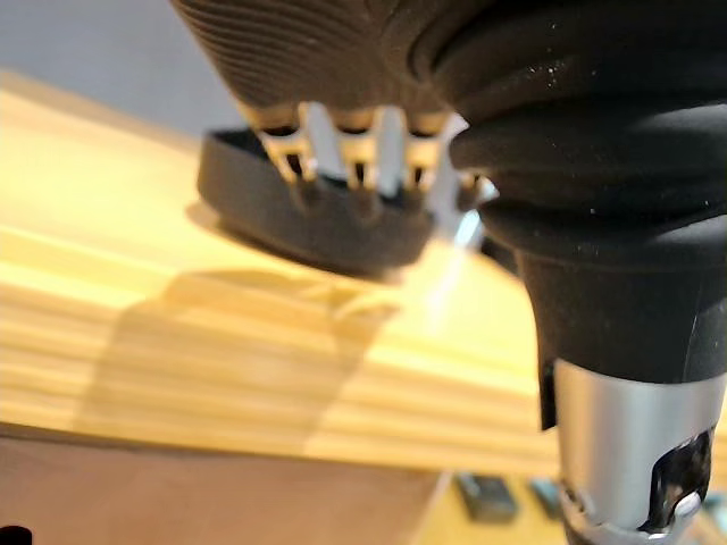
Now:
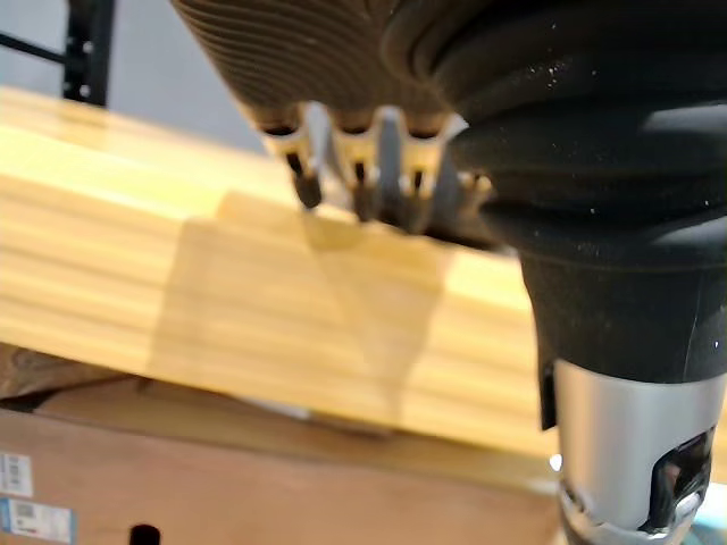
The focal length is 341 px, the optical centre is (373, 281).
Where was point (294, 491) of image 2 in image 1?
[184, 482]
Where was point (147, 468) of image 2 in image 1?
[16, 470]
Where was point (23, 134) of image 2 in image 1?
out of view
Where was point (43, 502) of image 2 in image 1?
out of view
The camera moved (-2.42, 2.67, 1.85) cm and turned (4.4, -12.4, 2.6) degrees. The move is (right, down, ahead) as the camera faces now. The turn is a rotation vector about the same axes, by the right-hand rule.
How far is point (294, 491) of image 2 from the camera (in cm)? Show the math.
Same point in image 1: (184, 482)
Lens distortion: small
Without the rotation = (184, 482) rotated by (-4.4, 12.4, -2.6) degrees = (274, 506)
Parallax in x = 274 - 294 = -20 px
Pixels from centre = 274 - 373 = -99 px
Depth = (focal length × move right - pixels from centre × move ahead) / parallax = (341 × (-2.42) - (-99) × 1.85) / (-20) = (-825.22 - (-183.15)) / (-20) = -642.07 / (-20) = 32.1 cm
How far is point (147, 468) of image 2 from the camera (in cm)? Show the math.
Same point in image 1: (16, 470)
Lens distortion: too large to triangulate
Depth ≈ 30.0 cm
